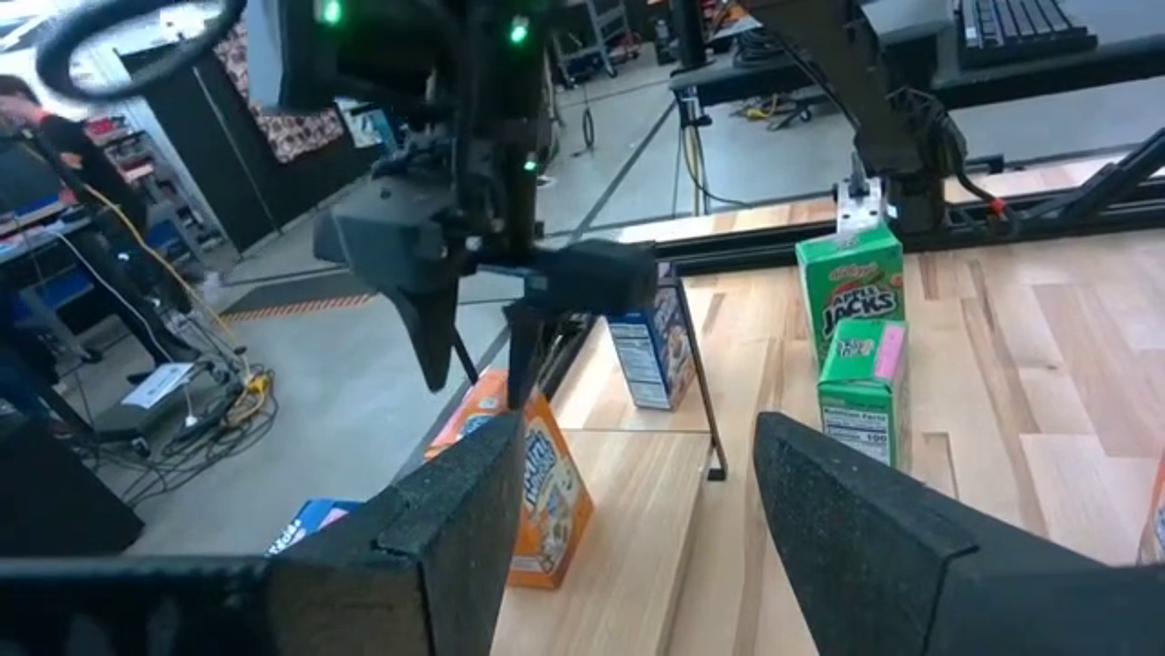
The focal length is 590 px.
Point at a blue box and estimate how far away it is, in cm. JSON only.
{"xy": [648, 330], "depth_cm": 50.4}
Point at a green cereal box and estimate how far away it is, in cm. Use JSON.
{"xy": [850, 263], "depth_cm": 45.8}
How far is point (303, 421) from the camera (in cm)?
252.6
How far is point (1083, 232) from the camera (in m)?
0.576
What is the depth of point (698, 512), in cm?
40.4
